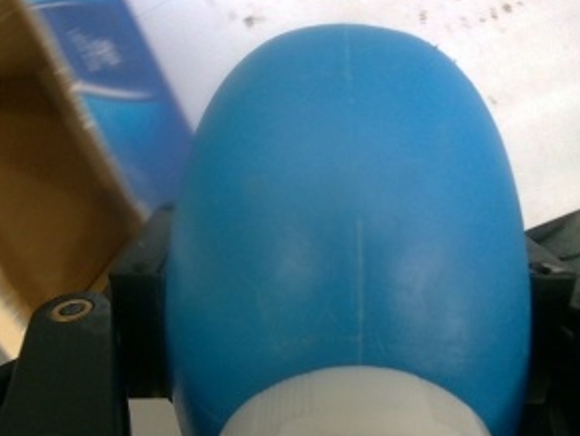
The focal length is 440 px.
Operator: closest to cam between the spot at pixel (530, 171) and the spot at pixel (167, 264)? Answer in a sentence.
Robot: The nearer one is the spot at pixel (167, 264).
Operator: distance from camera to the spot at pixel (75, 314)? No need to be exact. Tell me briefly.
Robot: Somewhere near 3in.
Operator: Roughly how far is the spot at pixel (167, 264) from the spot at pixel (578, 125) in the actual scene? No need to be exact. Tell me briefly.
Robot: Estimated: 15in.
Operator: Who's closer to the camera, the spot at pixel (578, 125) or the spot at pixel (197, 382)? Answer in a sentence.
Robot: The spot at pixel (197, 382) is closer to the camera.
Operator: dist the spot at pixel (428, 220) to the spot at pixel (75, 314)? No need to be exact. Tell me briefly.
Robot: Just about 2in.
